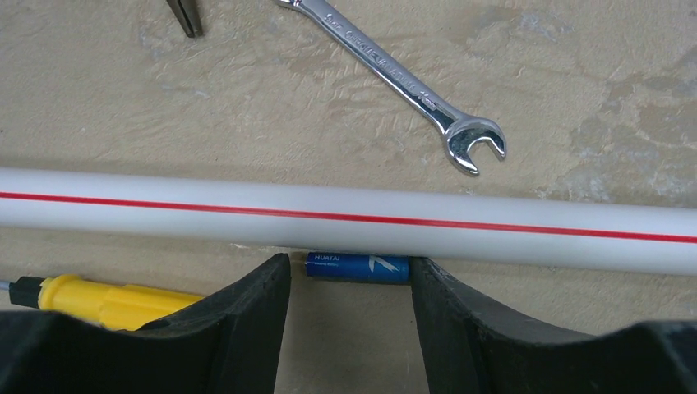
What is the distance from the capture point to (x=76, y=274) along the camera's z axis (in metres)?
0.160

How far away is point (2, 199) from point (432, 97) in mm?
174

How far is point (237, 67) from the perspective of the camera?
168 mm

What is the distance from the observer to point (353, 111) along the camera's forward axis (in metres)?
0.162

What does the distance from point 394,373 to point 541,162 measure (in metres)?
0.110

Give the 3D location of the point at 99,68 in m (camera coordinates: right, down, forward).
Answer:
(-0.125, -0.065, 0.173)

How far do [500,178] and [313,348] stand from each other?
109 millimetres

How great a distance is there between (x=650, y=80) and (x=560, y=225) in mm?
92

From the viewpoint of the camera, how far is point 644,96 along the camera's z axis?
0.505ft

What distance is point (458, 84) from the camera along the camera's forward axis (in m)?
0.160

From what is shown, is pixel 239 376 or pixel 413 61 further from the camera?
pixel 413 61

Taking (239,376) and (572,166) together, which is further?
(572,166)

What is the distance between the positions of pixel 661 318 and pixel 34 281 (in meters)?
0.263

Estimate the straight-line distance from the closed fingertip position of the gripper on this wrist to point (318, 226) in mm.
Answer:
31

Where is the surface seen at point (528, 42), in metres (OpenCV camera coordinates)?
(0.078, -0.072, 0.160)

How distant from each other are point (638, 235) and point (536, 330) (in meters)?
0.079

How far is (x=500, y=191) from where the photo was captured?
0.154 metres

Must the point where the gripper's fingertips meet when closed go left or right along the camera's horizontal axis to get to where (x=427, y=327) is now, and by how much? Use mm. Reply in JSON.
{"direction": "right", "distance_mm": 26}

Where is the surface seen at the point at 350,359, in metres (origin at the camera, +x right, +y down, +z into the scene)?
(-0.002, 0.067, 0.151)

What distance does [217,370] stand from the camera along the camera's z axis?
70 mm

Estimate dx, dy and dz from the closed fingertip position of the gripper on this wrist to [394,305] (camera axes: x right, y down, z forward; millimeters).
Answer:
(19, 18, 4)

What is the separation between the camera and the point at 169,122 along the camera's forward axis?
0.550ft

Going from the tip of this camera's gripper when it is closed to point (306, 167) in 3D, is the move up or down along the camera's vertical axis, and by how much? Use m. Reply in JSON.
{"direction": "up", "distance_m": 0.042}

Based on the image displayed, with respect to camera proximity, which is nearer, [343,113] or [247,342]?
[247,342]

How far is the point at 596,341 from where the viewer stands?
41 millimetres
